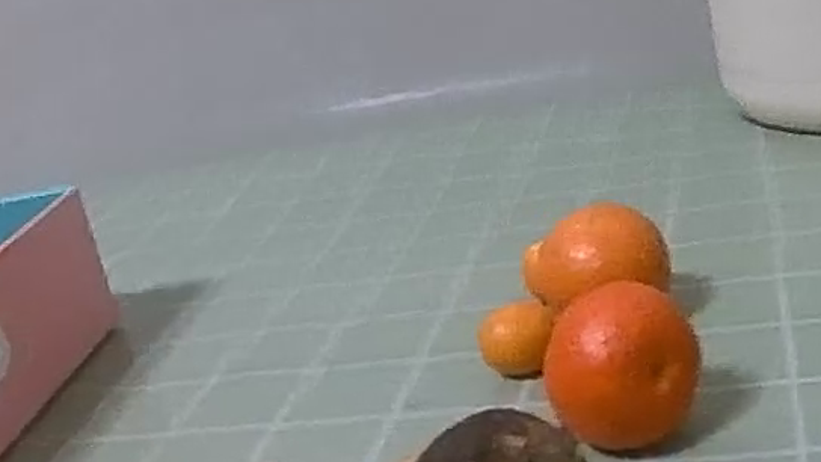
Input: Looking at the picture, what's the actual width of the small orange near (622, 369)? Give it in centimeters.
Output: 3.7 cm
